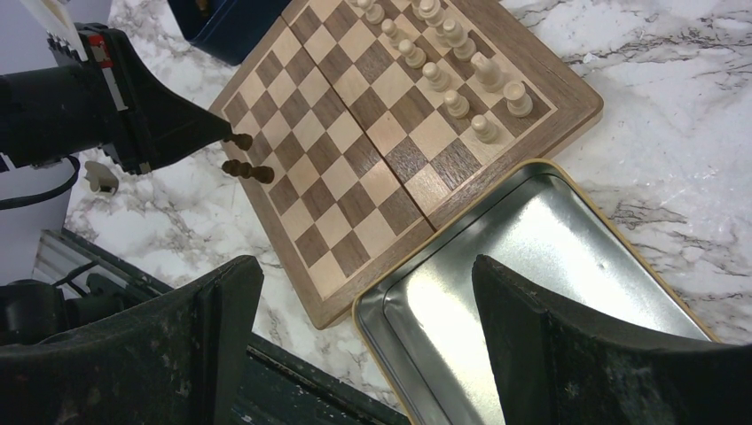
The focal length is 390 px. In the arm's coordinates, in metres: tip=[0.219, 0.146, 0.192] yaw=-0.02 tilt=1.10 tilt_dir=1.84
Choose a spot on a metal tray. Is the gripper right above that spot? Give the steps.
Metal tray: pixel (536, 225)
Going straight down, the gripper lands at: (482, 267)
Error right in the image ≈ 0.042 m
Error up in the image ≈ 0.031 m
Image right, in the arm's axes = (cos(yaw), sin(yaw)) = (cos(-0.02), sin(-0.02)) = (1.000, -0.020)
Image up, in the arm's axes = (-sin(yaw), cos(yaw)) = (0.020, 1.000)
Move = error right × image right + error up × image up = 0.042 × (1.000, -0.020) + 0.031 × (0.020, 1.000) = (0.043, 0.030) m
Goal = tip + move = (0.219, 0.146) + (0.043, 0.030) = (0.262, 0.176) m
Distance to move = √(0.043² + 0.030²) = 0.052 m
Lined up (within 0.02 m)? 0.052 ≥ 0.02, so no
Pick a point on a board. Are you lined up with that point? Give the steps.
Board: pixel (382, 164)
Going straight down, the gripper lands at: (482, 267)
Error right in the image ≈ -0.073 m
Error up in the image ≈ 0.088 m
Image right, in the arm's axes = (cos(yaw), sin(yaw)) = (cos(-0.02), sin(-0.02)) = (1.000, -0.020)
Image up, in the arm's axes = (-sin(yaw), cos(yaw)) = (0.020, 1.000)
Move = error right × image right + error up × image up = -0.073 × (1.000, -0.020) + 0.088 × (0.020, 1.000) = (-0.071, 0.089) m
Goal = tip + move = (0.219, 0.146) + (-0.071, 0.089) = (0.148, 0.235) m
Distance to move = √((-0.071)² + 0.089²) = 0.114 m
Lined up (within 0.02 m)? 0.114 ≥ 0.02, so no
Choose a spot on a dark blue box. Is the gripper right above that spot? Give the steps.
Dark blue box: pixel (225, 34)
Going straight down, the gripper lands at: (482, 267)
Error right in the image ≈ -0.255 m
Error up in the image ≈ 0.256 m
Image right, in the arm's axes = (cos(yaw), sin(yaw)) = (cos(-0.02), sin(-0.02)) = (1.000, -0.020)
Image up, in the arm's axes = (-sin(yaw), cos(yaw)) = (0.020, 1.000)
Move = error right × image right + error up × image up = -0.255 × (1.000, -0.020) + 0.256 × (0.020, 1.000) = (-0.250, 0.261) m
Goal = tip + move = (0.219, 0.146) + (-0.250, 0.261) = (-0.031, 0.407) m
Distance to move = √((-0.250)² + 0.261²) = 0.361 m
Lined up (within 0.02 m)? 0.361 ≥ 0.02, so no
